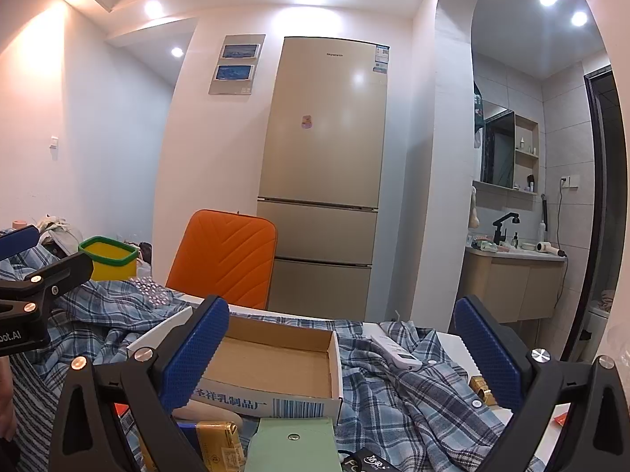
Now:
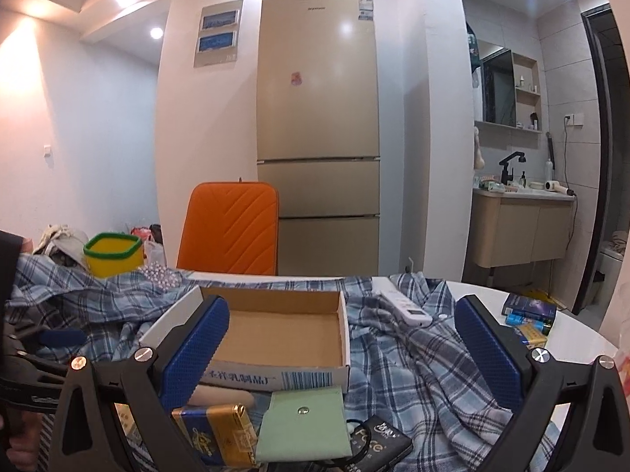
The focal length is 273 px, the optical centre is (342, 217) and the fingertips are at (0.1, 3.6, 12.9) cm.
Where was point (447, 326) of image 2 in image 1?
[436, 371]
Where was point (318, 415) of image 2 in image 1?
[309, 442]
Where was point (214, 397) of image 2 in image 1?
[205, 412]
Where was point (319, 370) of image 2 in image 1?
[312, 400]
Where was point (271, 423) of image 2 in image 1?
[261, 445]
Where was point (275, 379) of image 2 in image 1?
[265, 405]
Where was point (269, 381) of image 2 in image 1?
[259, 406]
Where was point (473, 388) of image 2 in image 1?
[461, 427]
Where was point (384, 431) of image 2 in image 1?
[374, 463]
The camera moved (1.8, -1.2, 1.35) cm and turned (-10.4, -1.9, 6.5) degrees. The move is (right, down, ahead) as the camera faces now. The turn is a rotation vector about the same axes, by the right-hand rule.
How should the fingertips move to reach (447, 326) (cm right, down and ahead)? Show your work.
Same point in image 1: (436, 371)
Lens distortion: too large to triangulate
Estimated depth ≈ 32.6 cm
Right of the camera ≈ 14.2 cm
Down from the camera ≈ 14.6 cm
From the fingertips = (right, down, depth) - fingertips = (14.2, 14.6, 32.6) - (0.1, 3.6, 12.9) = (14.1, 11.0, 19.7) cm
If I closed now, would that point be between the fingertips? no
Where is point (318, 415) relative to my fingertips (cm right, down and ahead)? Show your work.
Same point in image 1: (309, 442)
Lens distortion: too large to triangulate
Estimated depth ≈ 18.4 cm
Right of the camera ≈ -2.0 cm
Down from the camera ≈ 16.7 cm
From the fingertips = (right, down, depth) - fingertips = (-2.0, 16.7, 18.4) - (0.1, 3.6, 12.9) = (-2.1, 13.1, 5.5) cm
If I closed now, would that point be between the fingertips? no
